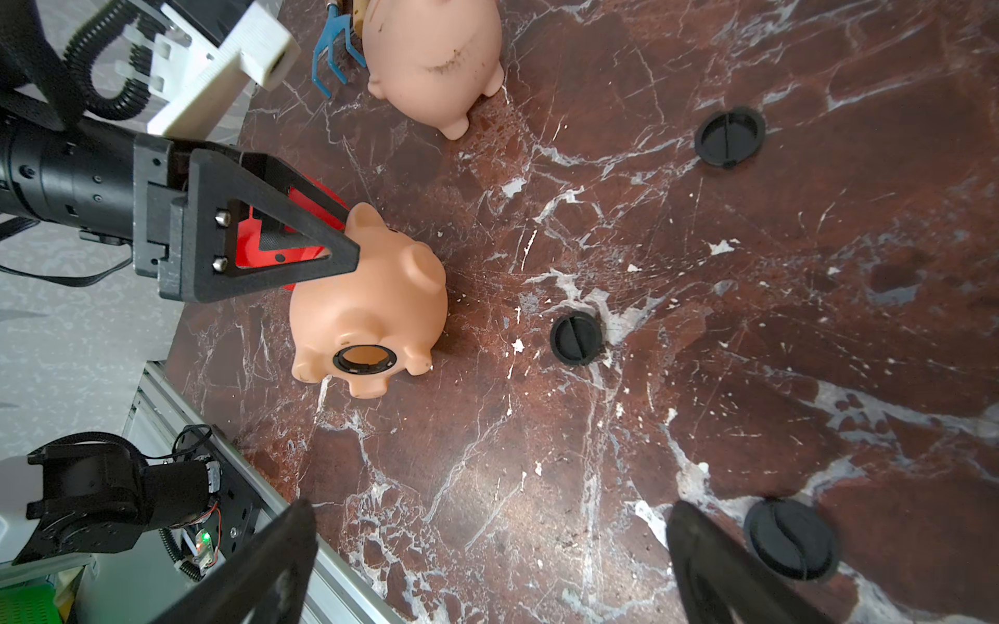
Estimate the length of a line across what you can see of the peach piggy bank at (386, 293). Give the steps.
True size ≈ 10.8 cm
Edges: (329, 374), (423, 243)
Apparent size = √((423 − 329)² + (374 − 243)²) = 161 px
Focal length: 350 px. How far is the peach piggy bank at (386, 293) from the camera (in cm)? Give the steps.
Distance = focal length × true size ÷ apparent size = 350 × 10.8 ÷ 161 = 23.5 cm
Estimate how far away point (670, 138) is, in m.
0.239
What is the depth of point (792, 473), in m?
0.180
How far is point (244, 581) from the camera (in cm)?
6.8
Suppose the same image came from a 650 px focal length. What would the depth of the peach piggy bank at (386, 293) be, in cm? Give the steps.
Distance = focal length × true size ÷ apparent size = 650 × 10.8 ÷ 161 = 43.6 cm
